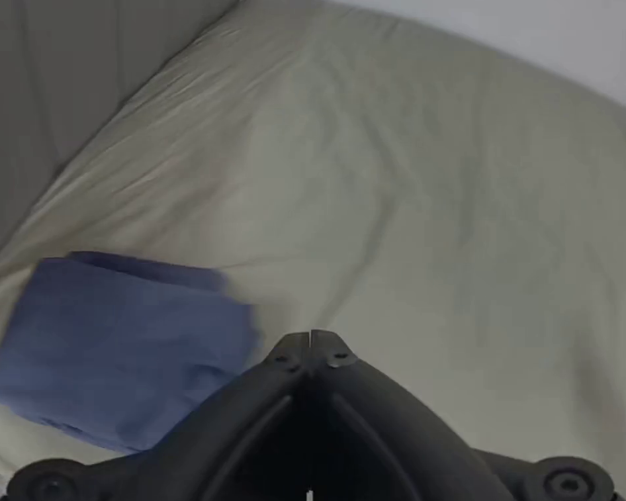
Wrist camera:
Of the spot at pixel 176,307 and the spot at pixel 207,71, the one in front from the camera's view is the spot at pixel 176,307.
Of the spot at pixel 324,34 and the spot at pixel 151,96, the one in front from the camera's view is the spot at pixel 151,96.
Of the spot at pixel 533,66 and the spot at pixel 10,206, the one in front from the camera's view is the spot at pixel 10,206.
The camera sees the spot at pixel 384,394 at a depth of 3.1 inches.
